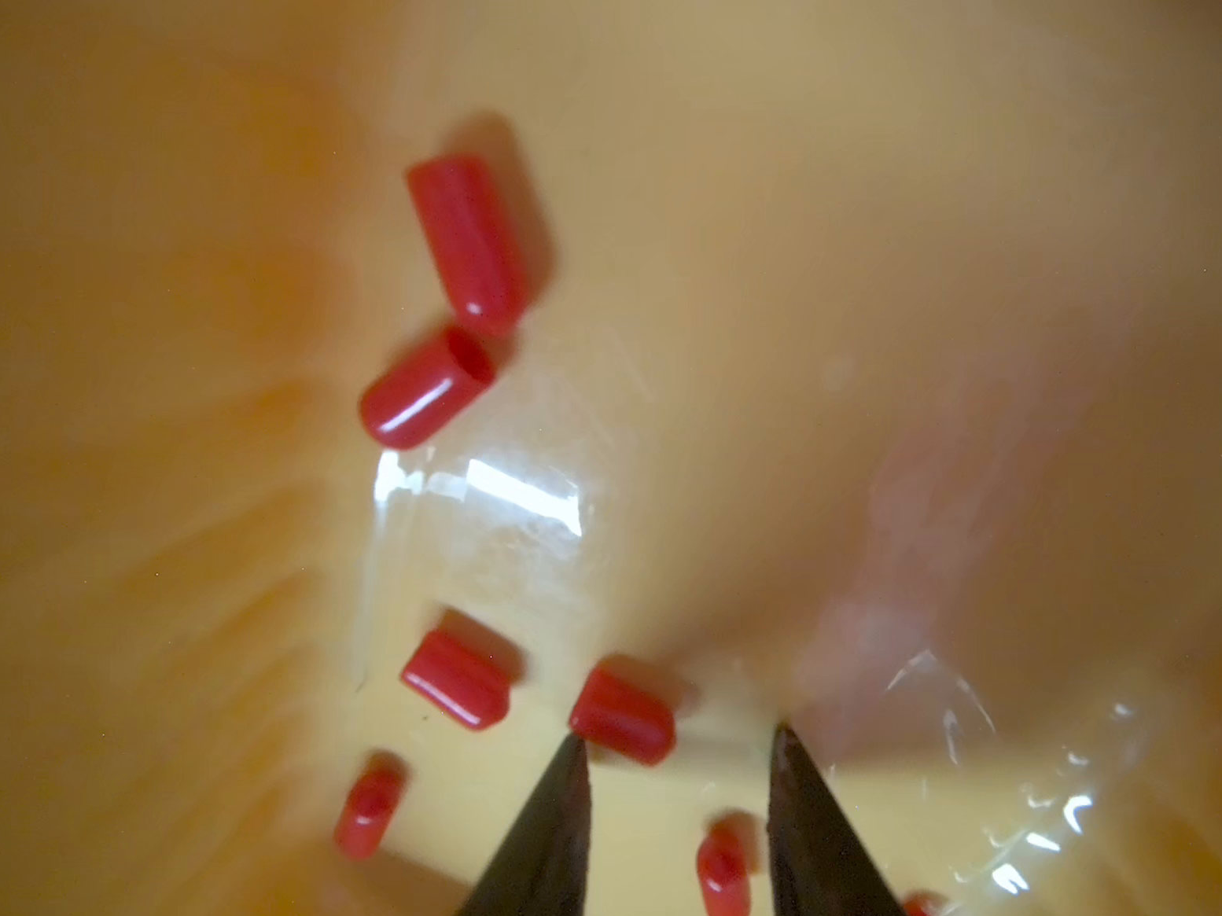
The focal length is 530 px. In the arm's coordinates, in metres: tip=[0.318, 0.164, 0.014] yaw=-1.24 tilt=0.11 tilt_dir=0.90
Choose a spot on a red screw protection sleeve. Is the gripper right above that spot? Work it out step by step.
Red screw protection sleeve: at (623, 719)
Going straight down, the gripper lands at: (680, 746)
Offset right in the image ≈ -0.009 m
Offset up in the image ≈ 0.011 m
Image right, in the arm's axes = (cos(yaw), sin(yaw)) = (cos(-1.24), sin(-1.24)) = (0.325, -0.946)
Image up, in the arm's axes = (-sin(yaw), cos(yaw)) = (0.946, 0.325)
Move = offset right × image right + offset up × image up = -0.009 × (0.325, -0.946) + 0.011 × (0.946, 0.325) = (0.007, 0.012) m
Target = tip + move = (0.318, 0.164) + (0.007, 0.012) = (0.325, 0.176) m
Distance to move = √(0.007² + 0.012²) = 0.014 m
Lined up (within 0.02 m)? 0.014 < 0.02, so yes
